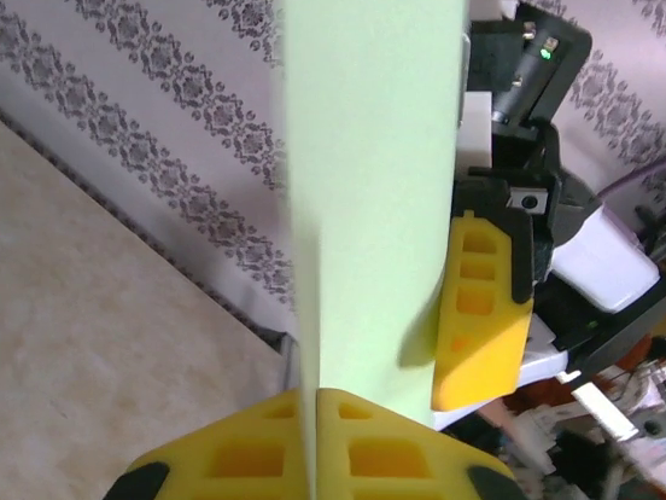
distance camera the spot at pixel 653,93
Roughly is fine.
26 inches.

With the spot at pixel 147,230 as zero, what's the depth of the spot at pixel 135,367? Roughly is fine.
-10 inches.

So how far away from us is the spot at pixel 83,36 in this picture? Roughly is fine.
26 inches.

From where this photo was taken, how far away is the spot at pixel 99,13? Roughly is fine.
25 inches.

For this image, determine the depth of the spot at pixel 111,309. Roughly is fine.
21 inches.

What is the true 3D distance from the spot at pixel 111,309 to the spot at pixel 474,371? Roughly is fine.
20 inches.

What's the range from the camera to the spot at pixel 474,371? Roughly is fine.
5 inches.

